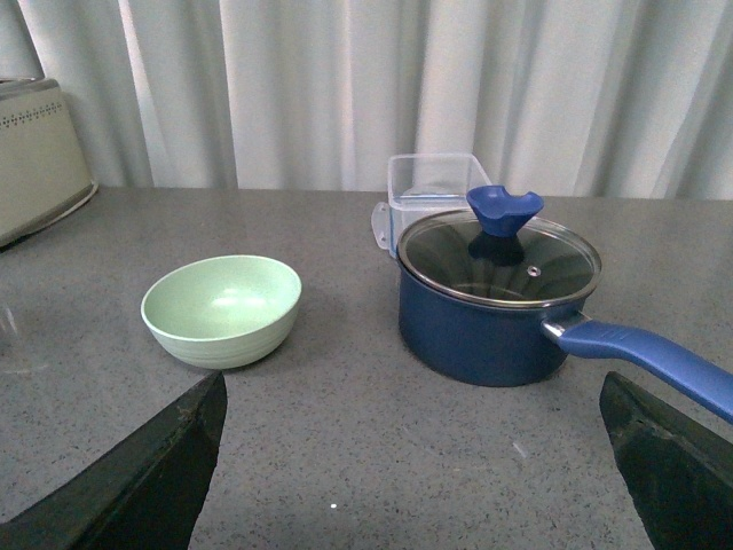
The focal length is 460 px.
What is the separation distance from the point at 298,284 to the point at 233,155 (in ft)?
1.551

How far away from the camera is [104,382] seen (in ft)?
1.253

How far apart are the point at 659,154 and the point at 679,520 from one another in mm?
803

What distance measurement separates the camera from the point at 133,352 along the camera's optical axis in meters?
0.415

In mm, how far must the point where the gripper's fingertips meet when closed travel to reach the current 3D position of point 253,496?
239

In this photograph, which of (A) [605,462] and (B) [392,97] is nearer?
(A) [605,462]

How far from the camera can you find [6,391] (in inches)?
14.69

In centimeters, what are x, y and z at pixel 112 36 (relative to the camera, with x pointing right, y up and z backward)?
(-38.4, 36.9, -68.1)

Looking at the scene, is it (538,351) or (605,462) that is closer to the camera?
(605,462)

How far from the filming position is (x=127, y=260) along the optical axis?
0.569m

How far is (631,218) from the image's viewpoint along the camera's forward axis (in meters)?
0.679

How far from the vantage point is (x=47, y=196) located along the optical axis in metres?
0.647

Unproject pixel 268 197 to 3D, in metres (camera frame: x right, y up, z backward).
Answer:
(-0.161, 0.136, -0.749)

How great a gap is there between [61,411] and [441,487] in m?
0.295

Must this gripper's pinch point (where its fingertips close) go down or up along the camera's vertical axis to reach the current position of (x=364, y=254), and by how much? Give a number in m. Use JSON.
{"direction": "up", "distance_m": 0.055}

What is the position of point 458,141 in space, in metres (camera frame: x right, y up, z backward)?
(0.144, 0.218, -0.715)

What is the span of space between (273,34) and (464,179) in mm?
362

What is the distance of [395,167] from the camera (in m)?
0.715

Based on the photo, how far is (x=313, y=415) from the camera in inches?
13.79

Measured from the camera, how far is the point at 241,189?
78.1 cm

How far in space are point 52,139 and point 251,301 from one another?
45.3 centimetres

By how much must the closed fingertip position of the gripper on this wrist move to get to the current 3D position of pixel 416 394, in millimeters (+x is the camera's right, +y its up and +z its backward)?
(32, -70, -269)

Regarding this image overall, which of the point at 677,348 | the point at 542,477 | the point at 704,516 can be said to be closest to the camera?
the point at 704,516

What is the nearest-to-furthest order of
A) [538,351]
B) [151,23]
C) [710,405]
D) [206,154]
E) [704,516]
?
[704,516] < [710,405] < [538,351] < [151,23] < [206,154]

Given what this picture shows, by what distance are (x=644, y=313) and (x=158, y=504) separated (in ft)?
1.675

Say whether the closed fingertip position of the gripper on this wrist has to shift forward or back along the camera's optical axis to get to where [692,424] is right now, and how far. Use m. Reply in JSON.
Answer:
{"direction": "back", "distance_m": 0.020}

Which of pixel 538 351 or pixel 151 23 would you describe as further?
pixel 151 23
